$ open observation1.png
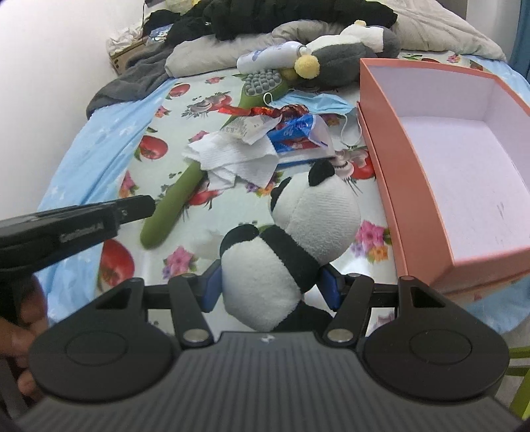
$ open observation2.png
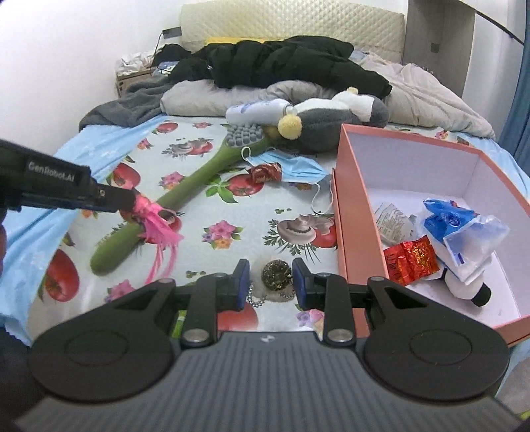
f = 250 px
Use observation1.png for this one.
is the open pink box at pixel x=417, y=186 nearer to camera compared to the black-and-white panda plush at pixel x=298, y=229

No.

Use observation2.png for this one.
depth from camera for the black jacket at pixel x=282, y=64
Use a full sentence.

From where the picture was taken, the black jacket at pixel x=282, y=64 is about 0.67 m away.

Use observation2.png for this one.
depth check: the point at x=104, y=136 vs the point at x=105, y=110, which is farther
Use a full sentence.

Between the point at x=104, y=136 and the point at x=105, y=110, the one lying at greater depth is the point at x=105, y=110.

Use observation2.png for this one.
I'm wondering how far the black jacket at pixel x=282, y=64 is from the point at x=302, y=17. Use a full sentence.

A straight line from the point at x=302, y=17 to the black jacket at pixel x=282, y=64 would be 1.30 m long.

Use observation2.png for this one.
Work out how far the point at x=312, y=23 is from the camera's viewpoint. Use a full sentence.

The point at x=312, y=23 is at a depth of 1.50 m.

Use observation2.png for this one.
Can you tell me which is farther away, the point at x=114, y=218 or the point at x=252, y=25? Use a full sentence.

Of the point at x=114, y=218 and the point at x=252, y=25, the more distant from the viewpoint is the point at x=252, y=25.

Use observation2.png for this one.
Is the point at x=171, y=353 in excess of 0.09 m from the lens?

No.

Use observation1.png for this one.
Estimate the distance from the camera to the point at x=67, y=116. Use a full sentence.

The camera sees the point at x=67, y=116 at a depth of 1.02 m.

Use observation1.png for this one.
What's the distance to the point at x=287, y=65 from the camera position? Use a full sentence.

The point at x=287, y=65 sits 0.45 m from the camera.

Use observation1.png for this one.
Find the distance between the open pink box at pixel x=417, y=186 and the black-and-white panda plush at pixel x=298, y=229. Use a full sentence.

The open pink box at pixel x=417, y=186 and the black-and-white panda plush at pixel x=298, y=229 are 0.14 m apart.

